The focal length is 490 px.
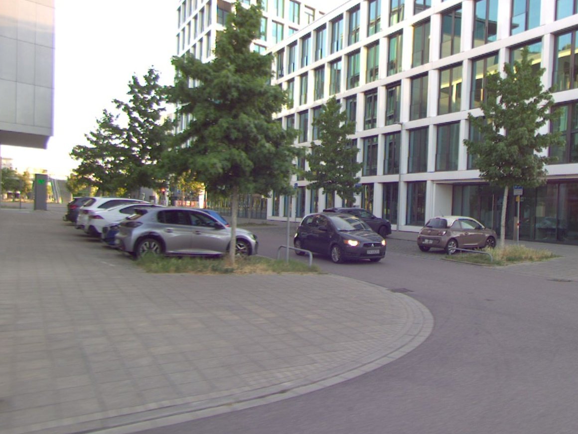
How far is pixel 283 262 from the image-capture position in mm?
12955

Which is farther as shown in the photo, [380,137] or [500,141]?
[380,137]

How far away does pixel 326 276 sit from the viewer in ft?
36.5

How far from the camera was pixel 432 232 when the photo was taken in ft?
63.0

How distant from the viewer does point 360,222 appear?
16254mm

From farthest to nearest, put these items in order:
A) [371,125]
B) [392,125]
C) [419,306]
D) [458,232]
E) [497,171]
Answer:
[371,125]
[392,125]
[458,232]
[497,171]
[419,306]

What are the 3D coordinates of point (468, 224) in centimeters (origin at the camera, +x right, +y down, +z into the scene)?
(749, 31, 1968)

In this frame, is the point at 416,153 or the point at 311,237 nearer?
the point at 311,237

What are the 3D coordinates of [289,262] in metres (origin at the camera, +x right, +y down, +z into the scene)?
(0.07, 1.13, 12.89)

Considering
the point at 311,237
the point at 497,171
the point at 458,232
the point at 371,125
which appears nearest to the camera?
the point at 311,237

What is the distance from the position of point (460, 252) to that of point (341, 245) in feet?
16.7

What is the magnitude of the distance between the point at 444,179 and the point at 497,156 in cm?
1402

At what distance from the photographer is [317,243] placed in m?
16.2

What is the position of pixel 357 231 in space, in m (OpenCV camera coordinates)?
(2.21, 0.45, 15.42)

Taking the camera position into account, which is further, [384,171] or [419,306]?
[384,171]

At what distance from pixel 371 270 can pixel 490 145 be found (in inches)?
301

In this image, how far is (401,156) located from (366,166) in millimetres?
4302

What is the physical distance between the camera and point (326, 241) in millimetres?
15633

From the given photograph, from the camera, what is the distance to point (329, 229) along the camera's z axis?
51.4 feet

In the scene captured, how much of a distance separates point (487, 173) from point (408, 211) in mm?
15785

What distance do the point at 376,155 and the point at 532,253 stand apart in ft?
64.2

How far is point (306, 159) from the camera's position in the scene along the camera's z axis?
28505 mm

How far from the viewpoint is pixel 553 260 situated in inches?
611
